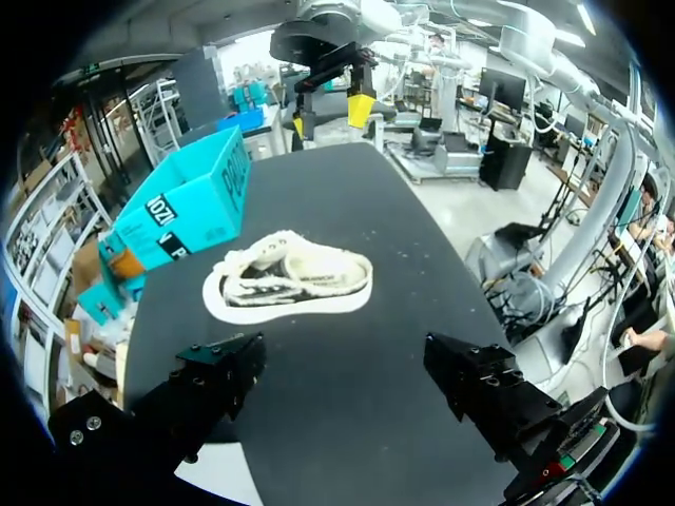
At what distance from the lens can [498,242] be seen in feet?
3.012

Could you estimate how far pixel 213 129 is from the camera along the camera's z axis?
3.861 ft

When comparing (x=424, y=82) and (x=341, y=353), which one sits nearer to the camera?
(x=341, y=353)

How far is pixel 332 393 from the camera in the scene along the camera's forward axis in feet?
0.788

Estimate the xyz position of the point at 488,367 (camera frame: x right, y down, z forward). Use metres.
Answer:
(0.052, 0.039, 0.060)

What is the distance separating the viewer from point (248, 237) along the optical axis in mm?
433

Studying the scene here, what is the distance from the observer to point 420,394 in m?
0.229

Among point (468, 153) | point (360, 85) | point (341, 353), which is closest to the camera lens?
point (360, 85)

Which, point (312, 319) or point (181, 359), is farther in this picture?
point (312, 319)

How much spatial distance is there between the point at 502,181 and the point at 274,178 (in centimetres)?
212.7

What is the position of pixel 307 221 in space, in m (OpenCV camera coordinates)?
(-0.074, -0.076, 0.446)

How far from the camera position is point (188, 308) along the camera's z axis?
0.328m

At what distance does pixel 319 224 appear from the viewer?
44.0 centimetres

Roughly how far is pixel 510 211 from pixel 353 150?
1.714 meters

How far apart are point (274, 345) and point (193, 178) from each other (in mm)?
703

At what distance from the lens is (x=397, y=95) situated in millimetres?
3082

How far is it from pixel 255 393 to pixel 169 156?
2.559ft

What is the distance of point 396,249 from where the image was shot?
0.383 m

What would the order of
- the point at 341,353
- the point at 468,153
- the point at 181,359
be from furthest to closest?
the point at 468,153, the point at 341,353, the point at 181,359

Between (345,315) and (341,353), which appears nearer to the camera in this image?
(341,353)

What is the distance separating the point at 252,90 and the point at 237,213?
66.77 inches

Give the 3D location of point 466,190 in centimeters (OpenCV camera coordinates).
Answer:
(112.7, -63.2, 175.6)

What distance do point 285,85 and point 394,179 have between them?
1969 millimetres
